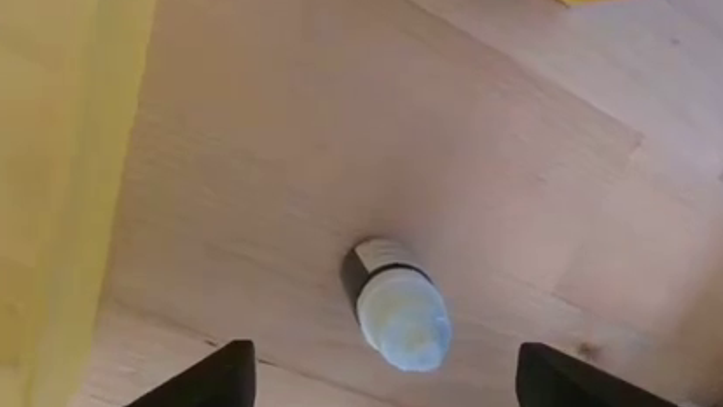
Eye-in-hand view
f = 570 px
(1) Say the depth of the small bottle seen at [395, 294]. [cm] No need to be exact.
Solution: 11
